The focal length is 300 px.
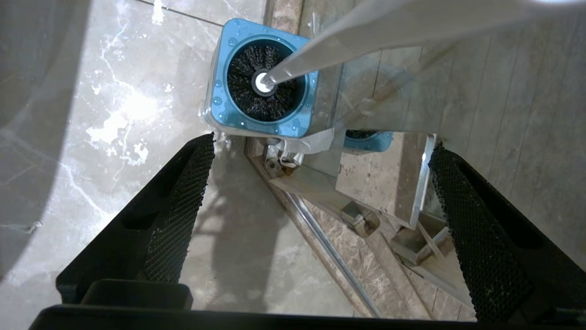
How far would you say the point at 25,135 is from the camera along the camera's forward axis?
0.35 metres

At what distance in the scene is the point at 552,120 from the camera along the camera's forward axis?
0.67 metres

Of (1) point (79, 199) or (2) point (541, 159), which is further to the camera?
(2) point (541, 159)

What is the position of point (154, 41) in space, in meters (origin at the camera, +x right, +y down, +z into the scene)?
(-0.189, -0.165, 0.391)

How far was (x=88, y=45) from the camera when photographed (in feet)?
1.20

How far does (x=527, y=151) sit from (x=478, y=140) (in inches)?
6.45

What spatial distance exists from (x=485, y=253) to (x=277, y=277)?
0.46 m

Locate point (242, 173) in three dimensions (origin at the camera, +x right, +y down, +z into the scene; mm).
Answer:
(-81, 13, 462)

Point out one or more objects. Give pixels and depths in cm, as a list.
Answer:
- holder (230, 117): 27.5 cm

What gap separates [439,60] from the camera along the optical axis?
20.94 inches

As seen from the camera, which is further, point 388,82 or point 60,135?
point 388,82

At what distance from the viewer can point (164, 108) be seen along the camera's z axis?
1.334ft

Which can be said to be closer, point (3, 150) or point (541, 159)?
point (3, 150)

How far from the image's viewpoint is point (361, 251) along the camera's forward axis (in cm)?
51.4

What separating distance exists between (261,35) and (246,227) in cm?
30.4

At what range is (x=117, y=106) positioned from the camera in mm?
385

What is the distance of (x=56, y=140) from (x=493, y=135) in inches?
29.57

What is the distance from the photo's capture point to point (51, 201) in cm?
37.3
